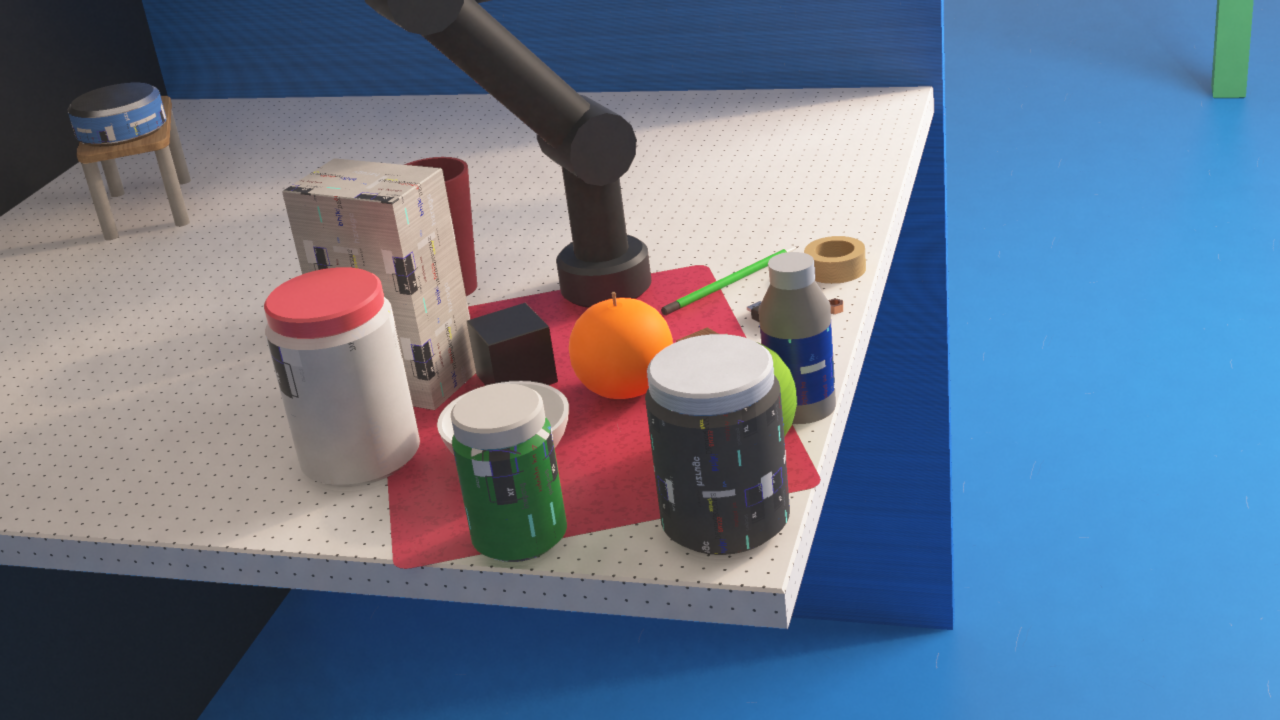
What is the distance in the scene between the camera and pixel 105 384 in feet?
4.01

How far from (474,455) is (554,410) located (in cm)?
15.7

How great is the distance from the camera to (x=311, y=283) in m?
1.03

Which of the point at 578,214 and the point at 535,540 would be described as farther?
the point at 578,214

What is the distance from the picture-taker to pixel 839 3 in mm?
1577

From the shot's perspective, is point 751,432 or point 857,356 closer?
point 751,432

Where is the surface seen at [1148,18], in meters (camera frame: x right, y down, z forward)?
(1.270, -0.853, 3.874)

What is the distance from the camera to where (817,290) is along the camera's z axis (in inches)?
40.34

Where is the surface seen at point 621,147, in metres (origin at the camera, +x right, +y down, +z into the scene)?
(-0.014, -0.163, 1.188)

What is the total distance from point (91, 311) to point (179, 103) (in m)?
0.56

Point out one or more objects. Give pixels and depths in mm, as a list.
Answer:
- cube (512, 347): 1113 mm

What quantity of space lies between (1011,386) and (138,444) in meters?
1.60

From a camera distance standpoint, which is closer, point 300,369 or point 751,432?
point 751,432

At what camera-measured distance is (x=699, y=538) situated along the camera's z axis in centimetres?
92.6

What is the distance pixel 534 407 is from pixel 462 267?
377mm

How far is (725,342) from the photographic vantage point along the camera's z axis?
0.93 meters

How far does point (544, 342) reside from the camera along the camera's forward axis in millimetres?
1123

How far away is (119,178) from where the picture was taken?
157.9cm
